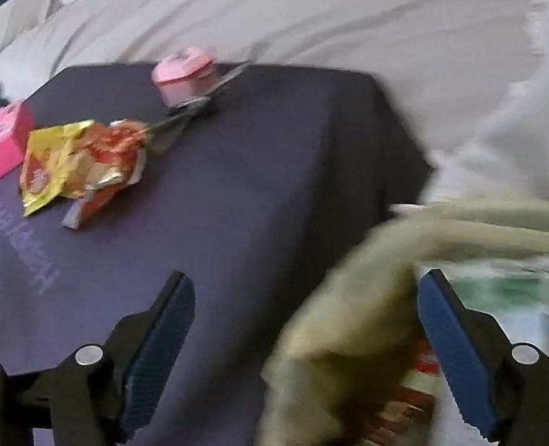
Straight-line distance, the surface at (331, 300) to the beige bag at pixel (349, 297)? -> approximately 0.4 inches
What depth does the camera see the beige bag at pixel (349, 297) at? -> approximately 7.0 inches
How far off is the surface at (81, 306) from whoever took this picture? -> approximately 9.0 inches
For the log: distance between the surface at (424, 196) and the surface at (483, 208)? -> approximately 3.6 inches
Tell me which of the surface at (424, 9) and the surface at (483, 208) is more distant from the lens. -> the surface at (424, 9)
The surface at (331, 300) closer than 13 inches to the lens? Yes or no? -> yes
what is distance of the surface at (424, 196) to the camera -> approximately 11.0 inches
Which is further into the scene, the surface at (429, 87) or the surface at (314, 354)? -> the surface at (429, 87)
